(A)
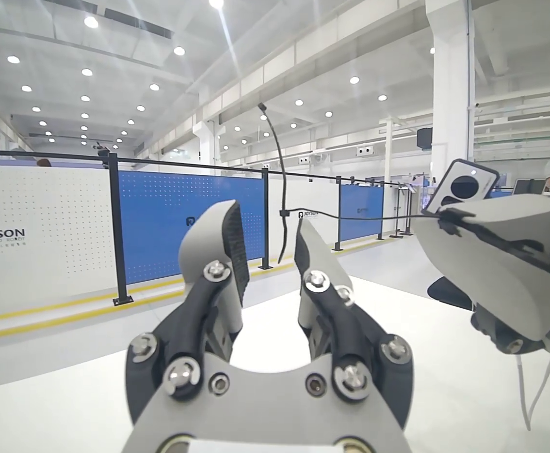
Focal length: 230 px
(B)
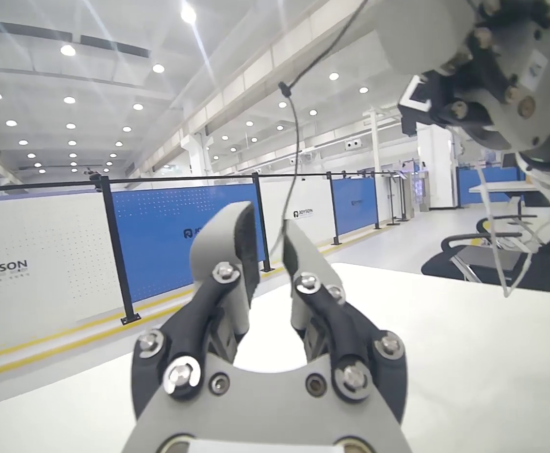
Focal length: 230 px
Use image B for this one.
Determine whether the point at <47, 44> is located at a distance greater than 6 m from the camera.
No.
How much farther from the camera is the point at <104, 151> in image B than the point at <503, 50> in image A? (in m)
2.09
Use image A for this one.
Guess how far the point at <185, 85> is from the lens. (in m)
4.93
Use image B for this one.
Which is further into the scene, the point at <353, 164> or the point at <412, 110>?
point at <353, 164>
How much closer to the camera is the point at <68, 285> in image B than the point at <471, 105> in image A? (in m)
1.87
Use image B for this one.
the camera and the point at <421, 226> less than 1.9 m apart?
No.
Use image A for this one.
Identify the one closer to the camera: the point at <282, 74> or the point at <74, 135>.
point at <282, 74>
